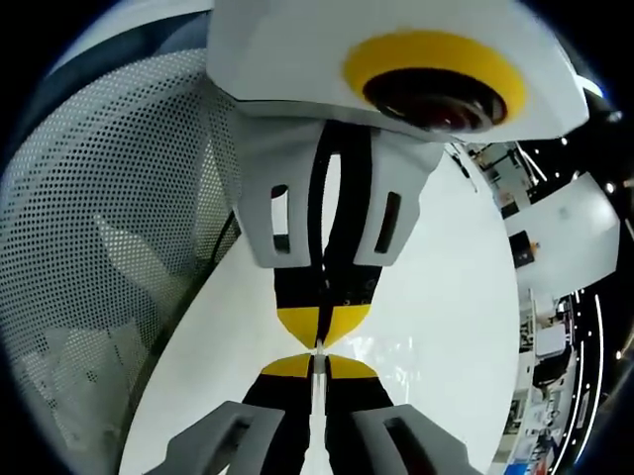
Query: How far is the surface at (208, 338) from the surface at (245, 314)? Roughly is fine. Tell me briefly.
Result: 0.04 m or so.
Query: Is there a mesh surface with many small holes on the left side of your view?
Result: Yes, a mesh surface with many small holes is on the left.
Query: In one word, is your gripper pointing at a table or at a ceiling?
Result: Table
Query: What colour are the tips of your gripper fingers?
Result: The tips of my gripper fingers are yellow.
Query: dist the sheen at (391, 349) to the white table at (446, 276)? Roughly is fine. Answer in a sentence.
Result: That's roughly 0.21 m.
